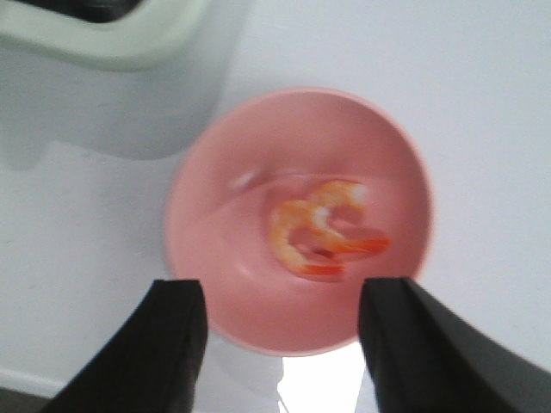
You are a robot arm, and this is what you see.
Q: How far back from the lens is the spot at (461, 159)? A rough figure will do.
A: I'd say 28 centimetres.
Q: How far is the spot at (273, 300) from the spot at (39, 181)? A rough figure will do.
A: ~16 centimetres
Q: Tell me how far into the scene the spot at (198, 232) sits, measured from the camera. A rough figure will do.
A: The depth is 23 centimetres.
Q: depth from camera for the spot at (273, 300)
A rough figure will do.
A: Looks like 25 centimetres.
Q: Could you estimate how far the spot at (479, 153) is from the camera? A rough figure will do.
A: Roughly 28 centimetres from the viewpoint.
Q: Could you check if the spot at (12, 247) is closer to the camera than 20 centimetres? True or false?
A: False
